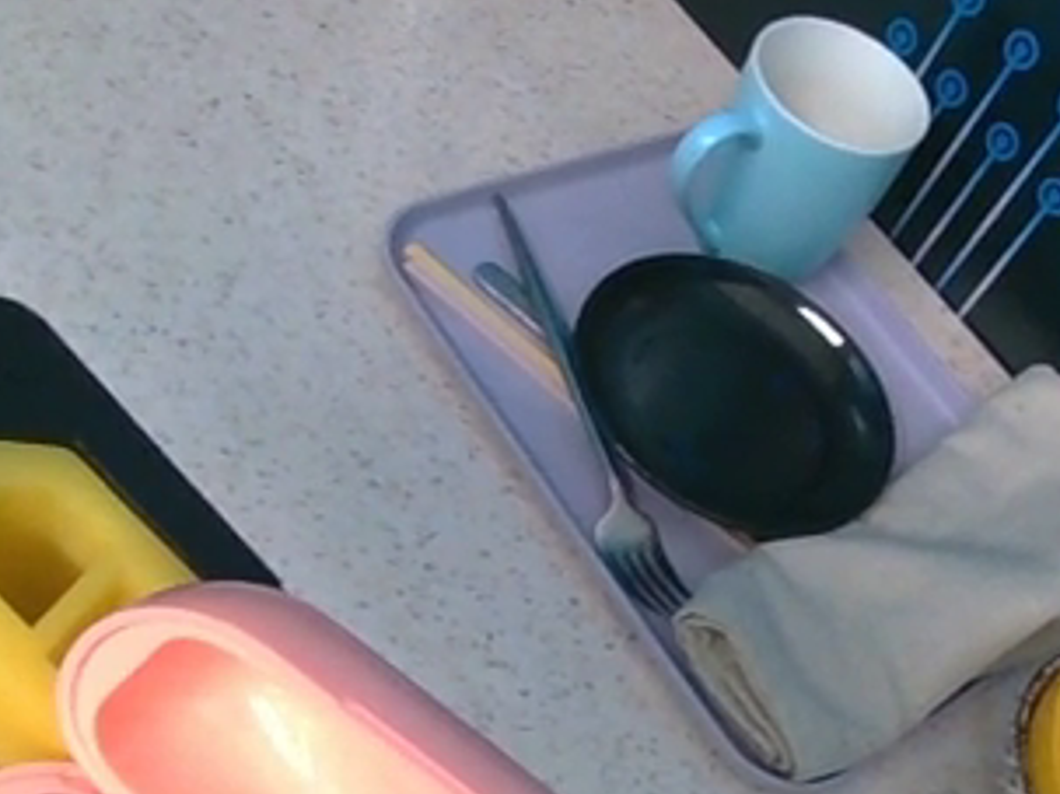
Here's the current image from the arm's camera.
**Question:** I need the folded napkin at x=956, y=554 at the mug. Do I move it left or right in the picture? Return JSON.
**Answer:** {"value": "left"}

**Question:** Taking the grey tray at x=547, y=239 as the fixed target, in which direction, right or left, must the folded napkin at x=956, y=554 travel within the frame? Return JSON.
**Answer:** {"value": "left"}

**Question:** From the camera's view, does the grey tray at x=547, y=239 sit to the right or to the left of the black plate at x=732, y=393? Return JSON.
**Answer:** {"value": "left"}

**Question:** To get to the black plate at x=732, y=393, does the mug need to travel up or down in the frame? Return JSON.
**Answer:** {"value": "down"}

